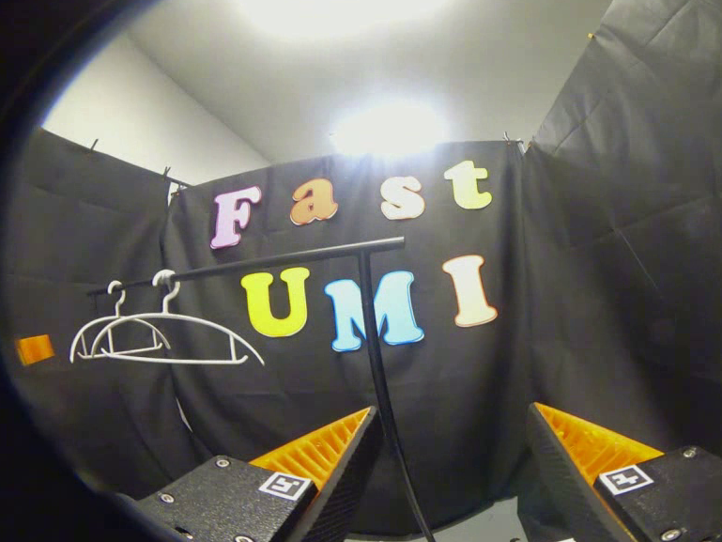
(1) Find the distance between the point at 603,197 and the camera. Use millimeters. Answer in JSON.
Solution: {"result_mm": 579}
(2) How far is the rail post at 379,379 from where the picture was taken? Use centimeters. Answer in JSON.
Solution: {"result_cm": 39.6}
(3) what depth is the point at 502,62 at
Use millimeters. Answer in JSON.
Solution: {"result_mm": 2048}
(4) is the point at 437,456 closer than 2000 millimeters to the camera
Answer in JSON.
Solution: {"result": true}
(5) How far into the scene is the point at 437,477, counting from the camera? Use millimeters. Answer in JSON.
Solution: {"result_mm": 969}
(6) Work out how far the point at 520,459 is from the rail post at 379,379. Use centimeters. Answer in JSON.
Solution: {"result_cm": 117.6}
